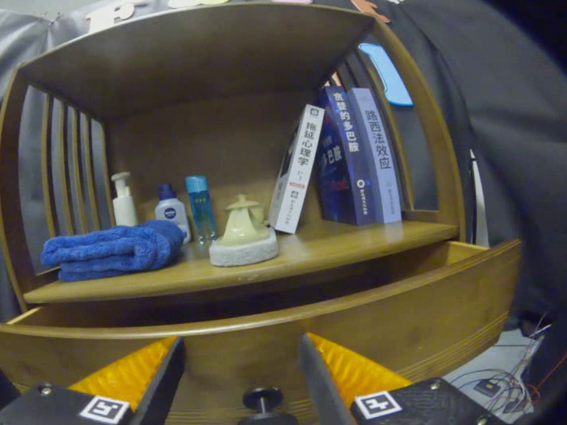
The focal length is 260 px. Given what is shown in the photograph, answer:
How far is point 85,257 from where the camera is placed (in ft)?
0.767

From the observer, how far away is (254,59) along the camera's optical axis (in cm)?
40.8

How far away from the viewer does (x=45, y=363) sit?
10.8 centimetres

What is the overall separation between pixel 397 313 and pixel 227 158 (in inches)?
19.81

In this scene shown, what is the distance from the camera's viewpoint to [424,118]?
0.943 feet

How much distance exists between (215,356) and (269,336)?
37 millimetres

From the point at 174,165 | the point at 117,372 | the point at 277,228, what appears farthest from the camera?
the point at 174,165

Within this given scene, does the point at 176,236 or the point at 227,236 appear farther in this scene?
the point at 176,236

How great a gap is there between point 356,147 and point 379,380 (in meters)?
0.374

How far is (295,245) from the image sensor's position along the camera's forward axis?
12.25 inches

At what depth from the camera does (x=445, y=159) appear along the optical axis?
0.899 feet

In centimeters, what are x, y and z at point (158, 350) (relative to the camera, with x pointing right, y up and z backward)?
(-6.4, -8.3, -10.9)

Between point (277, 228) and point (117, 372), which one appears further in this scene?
point (277, 228)

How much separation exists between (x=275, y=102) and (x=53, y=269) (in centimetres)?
59.0

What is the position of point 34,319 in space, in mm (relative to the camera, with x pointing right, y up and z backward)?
(-262, -124, -159)

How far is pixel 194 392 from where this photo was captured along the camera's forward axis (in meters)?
0.127

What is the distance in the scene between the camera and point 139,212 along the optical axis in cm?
52.8

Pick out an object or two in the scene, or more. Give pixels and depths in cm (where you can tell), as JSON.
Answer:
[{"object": "wooden cabinet", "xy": [11, 182]}, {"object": "small pale teapot", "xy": [244, 222], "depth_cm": 26.5}, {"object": "blue bottle", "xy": [200, 207], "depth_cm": 47.3}, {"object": "bench", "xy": [364, 240]}, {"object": "drawer", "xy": [404, 318], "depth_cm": 15.7}, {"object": "folded blue towel", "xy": [111, 250], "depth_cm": 24.3}]
